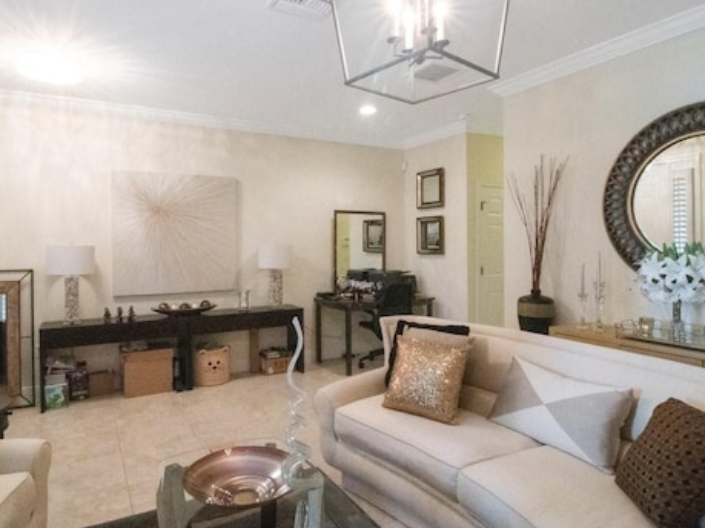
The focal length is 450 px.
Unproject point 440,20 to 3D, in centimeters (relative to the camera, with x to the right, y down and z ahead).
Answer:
(28, -80, 149)

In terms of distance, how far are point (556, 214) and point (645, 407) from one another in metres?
1.94

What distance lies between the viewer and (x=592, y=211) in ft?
10.8

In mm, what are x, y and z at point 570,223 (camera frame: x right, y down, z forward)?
(1595, -303, 3437)

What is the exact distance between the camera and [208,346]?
14.4ft

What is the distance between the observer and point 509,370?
2332 mm

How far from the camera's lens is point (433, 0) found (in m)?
1.45

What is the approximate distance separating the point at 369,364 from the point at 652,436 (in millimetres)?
3677

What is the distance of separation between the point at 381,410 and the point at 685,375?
4.18 ft

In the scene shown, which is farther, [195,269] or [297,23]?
[195,269]

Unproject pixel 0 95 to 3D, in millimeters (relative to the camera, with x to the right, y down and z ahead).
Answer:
(-2933, -1401, 3533)

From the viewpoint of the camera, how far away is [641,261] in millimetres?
2979

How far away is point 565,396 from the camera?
1976 mm

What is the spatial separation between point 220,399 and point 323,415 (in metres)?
1.77

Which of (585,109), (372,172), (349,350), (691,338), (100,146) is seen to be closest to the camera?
(691,338)

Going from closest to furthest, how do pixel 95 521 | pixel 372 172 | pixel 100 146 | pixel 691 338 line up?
pixel 95 521 < pixel 691 338 < pixel 100 146 < pixel 372 172

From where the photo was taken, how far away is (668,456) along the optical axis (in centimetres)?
148

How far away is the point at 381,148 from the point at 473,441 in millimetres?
4259

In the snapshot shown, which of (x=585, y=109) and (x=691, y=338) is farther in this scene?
(x=585, y=109)

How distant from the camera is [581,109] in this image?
11.0 feet

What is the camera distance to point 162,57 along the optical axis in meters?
3.01

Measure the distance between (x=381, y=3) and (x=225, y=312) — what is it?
121 inches

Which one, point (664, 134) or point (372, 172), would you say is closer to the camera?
point (664, 134)
